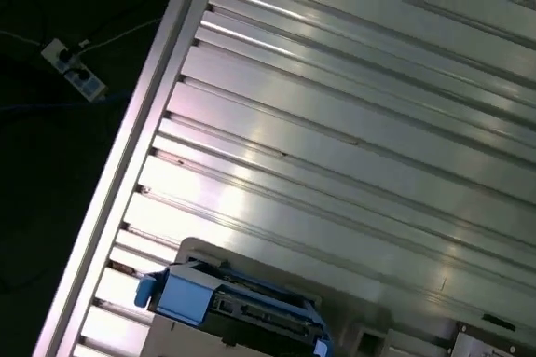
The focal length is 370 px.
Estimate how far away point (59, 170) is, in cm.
120.2
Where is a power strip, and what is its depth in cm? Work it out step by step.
Location: (91, 88)
Edge pixels: (48, 44), (101, 96)
Span in the image = √((101 - 48)² + (96 - 44)²) = 74 px
Actual span ≈ 23.4 cm
Distance from the camera = focal length · actual span / span in the image = 370 · 23.4 / 74 = 117.0 cm
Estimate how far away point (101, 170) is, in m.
1.206
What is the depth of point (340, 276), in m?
0.368
